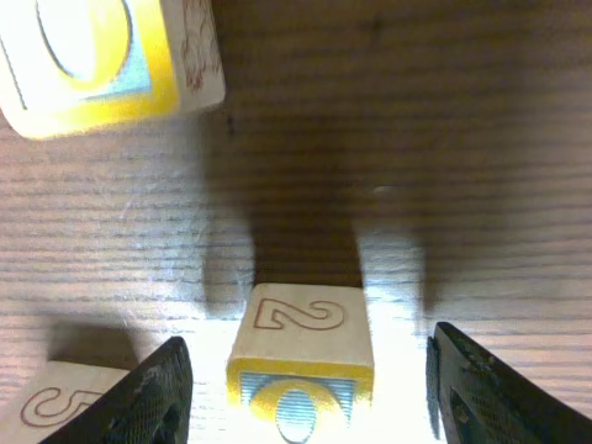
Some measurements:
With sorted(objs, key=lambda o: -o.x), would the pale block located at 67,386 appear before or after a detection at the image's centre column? after
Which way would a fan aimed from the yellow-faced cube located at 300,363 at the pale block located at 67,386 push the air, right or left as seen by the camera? left
